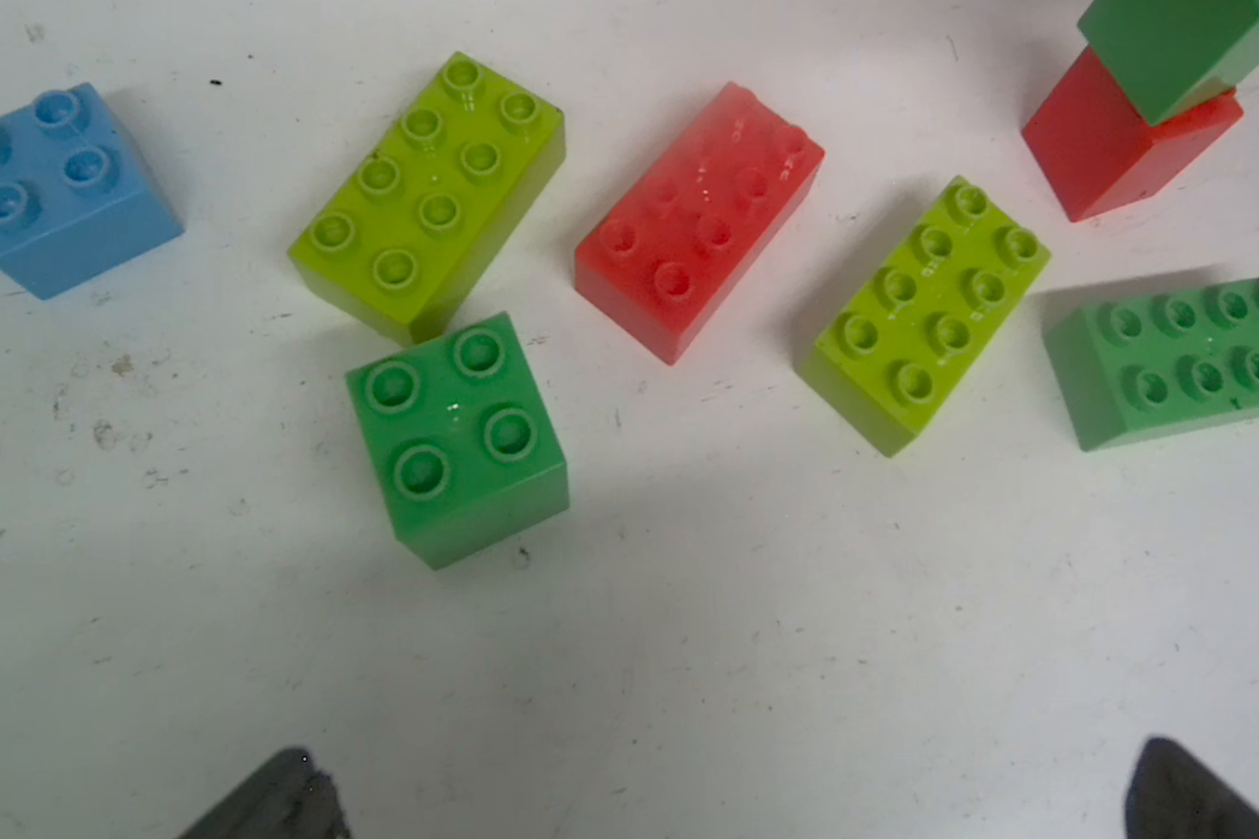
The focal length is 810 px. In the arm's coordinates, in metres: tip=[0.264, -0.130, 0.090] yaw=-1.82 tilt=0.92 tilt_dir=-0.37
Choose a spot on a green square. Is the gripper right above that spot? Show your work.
Green square: pixel (459, 436)
Spot straight below the gripper: (674, 764)
Gap right in the image ~ -0.044 m
Gap up in the image ~ 0.052 m
Image right, in the arm's axes = (cos(yaw), sin(yaw)) = (cos(-1.82), sin(-1.82)) = (-0.247, -0.969)
Image up, in the arm's axes = (-sin(yaw), cos(yaw)) = (0.969, -0.247)
Move = gap right * image right + gap up * image up = -0.044 * (-0.247, -0.969) + 0.052 * (0.969, -0.247) = (0.061, 0.030) m
Goal = tip + move = (0.264, -0.130) + (0.061, 0.030) = (0.325, -0.100) m
Length of the move = sqrt(0.061**2 + 0.030**2) = 0.068 m
Lined up (within 0.02 m)? 0.068 >= 0.02, so no
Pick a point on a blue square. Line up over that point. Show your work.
Blue square: pixel (59, 196)
Spot straight below the gripper: (674, 764)
Gap right in the image ~ -0.136 m
Gap up in the image ~ 0.103 m
Image right, in the arm's axes = (cos(yaw), sin(yaw)) = (cos(-1.82), sin(-1.82)) = (-0.247, -0.969)
Image up, in the arm's axes = (-sin(yaw), cos(yaw)) = (0.969, -0.247)
Move = gap right * image right + gap up * image up = -0.136 * (-0.247, -0.969) + 0.103 * (0.969, -0.247) = (0.133, 0.106) m
Goal = tip + move = (0.264, -0.130) + (0.133, 0.106) = (0.397, -0.024) m
Length of the move = sqrt(0.133**2 + 0.106**2) = 0.170 m
Lined up before moving (within 0.02 m)? 0.170 >= 0.02, so no
